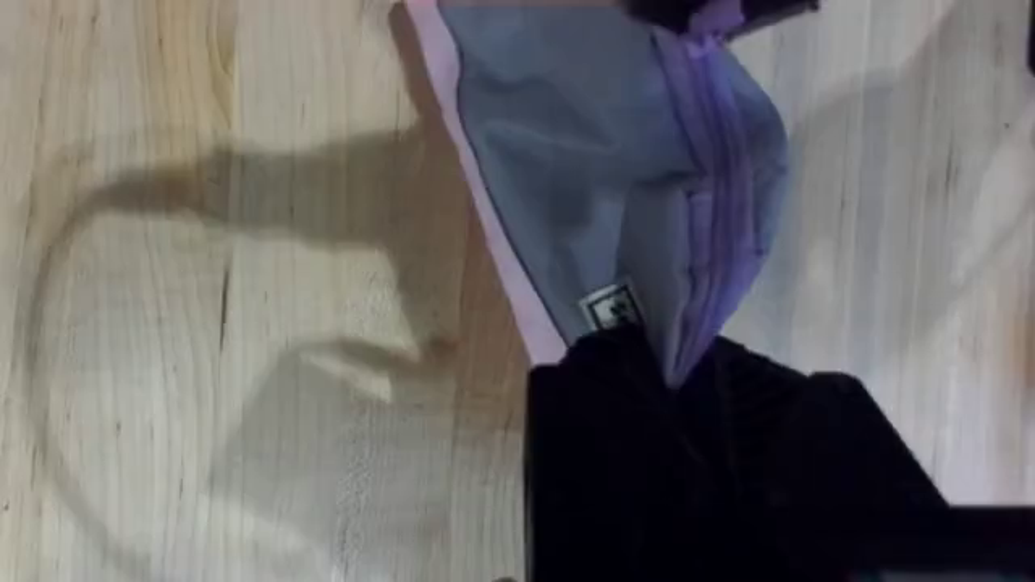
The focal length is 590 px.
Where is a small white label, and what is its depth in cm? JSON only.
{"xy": [608, 306], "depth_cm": 18.9}
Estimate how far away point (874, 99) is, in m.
0.288
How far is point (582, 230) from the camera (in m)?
0.188
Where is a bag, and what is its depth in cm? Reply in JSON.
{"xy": [616, 126], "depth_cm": 17.9}
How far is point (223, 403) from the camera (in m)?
0.227
